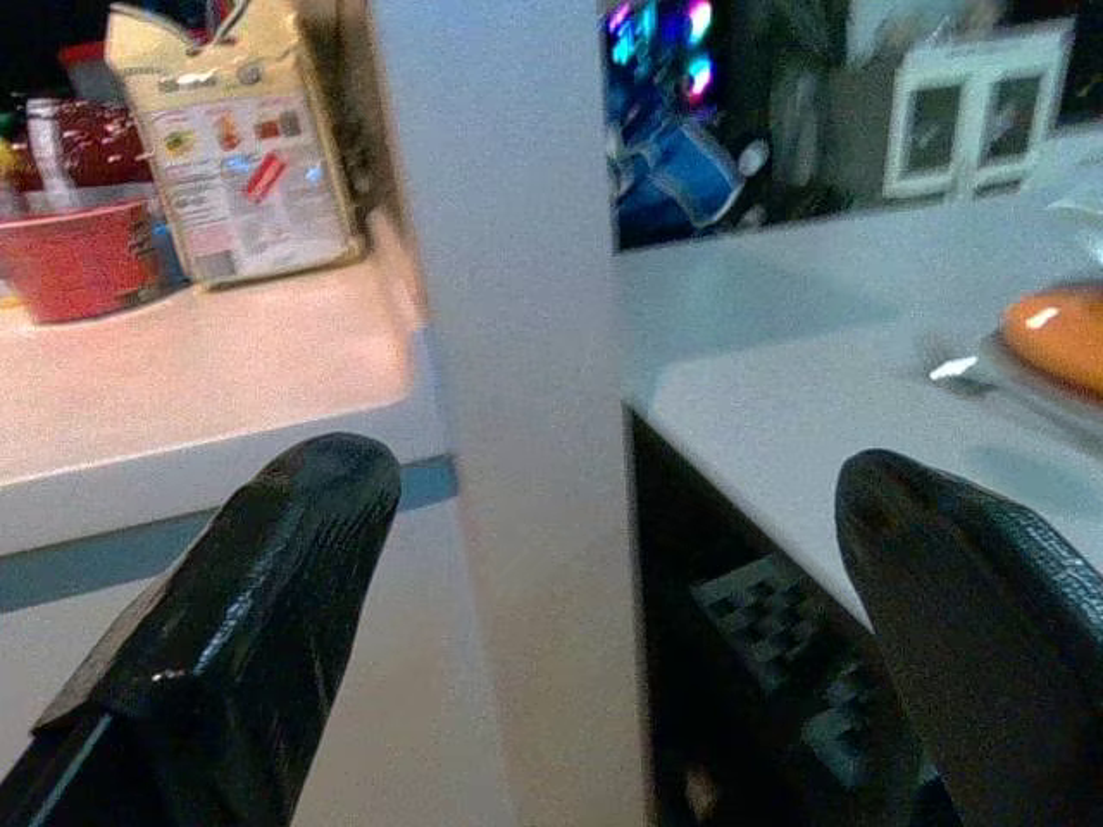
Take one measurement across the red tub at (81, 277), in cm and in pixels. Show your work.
Real span ~ 7.9 cm
Edge pixels: (71, 211), (87, 317)
Span in the image = sqrt((87 - 71)**2 + (317 - 211)**2) = 107 px
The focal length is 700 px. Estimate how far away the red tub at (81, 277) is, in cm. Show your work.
Distance from the camera = focal length * real span / span in the image = 700 * 7.9 / 107 = 51.7 cm
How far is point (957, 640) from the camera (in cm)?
7.4
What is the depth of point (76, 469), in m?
0.292
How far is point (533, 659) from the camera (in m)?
0.423
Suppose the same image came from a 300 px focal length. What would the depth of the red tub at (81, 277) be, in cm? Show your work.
Distance from the camera = focal length * real span / span in the image = 300 * 7.9 / 107 = 22.1 cm
